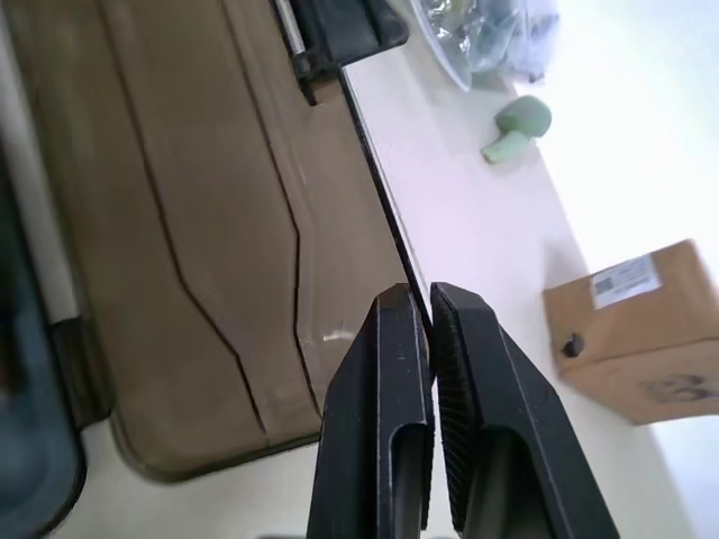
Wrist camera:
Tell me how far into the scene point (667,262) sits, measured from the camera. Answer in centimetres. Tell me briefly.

Point (667,262) has a depth from the camera of 35.0 cm.

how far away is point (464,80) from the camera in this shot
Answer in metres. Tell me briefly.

The range from the camera to point (464,80) is 0.447 m.

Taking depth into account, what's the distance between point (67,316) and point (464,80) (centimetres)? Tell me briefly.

Point (67,316) and point (464,80) sit about 42.7 cm from each other.

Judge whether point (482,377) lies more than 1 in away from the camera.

yes

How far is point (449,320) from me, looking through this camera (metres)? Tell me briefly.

Point (449,320) lies at roughly 0.074 m from the camera.

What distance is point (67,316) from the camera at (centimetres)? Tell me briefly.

Relative to the camera, point (67,316) sits at a depth of 12.5 cm.

